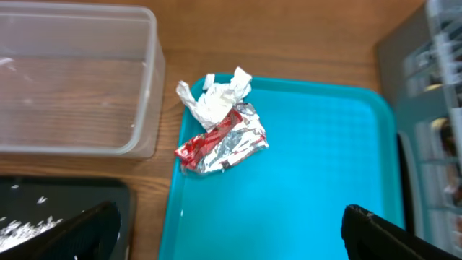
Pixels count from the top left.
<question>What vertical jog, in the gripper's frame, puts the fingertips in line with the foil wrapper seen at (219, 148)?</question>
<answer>Down: 7.8 cm.</answer>
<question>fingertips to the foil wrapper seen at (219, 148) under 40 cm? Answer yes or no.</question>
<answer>Yes.</answer>
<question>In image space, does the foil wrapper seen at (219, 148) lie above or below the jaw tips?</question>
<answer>Above.</answer>
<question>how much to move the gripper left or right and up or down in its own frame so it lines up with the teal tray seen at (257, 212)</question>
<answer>Right: 3.5 cm, then down: 16.5 cm.</answer>
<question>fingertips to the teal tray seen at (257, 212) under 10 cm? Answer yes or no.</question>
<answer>No.</answer>
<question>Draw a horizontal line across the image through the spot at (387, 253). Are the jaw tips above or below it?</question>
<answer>Above.</answer>
